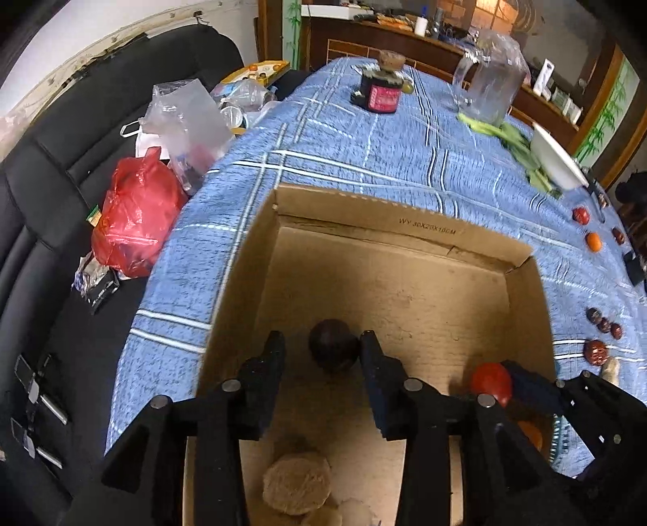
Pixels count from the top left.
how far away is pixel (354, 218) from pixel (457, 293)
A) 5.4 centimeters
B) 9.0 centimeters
B) 9.0 centimeters

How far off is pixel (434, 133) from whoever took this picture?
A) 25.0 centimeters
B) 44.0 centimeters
A) 25.0 centimeters

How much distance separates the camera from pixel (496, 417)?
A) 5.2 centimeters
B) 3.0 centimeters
A) 5.2 centimeters

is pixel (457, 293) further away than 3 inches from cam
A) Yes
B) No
A) Yes

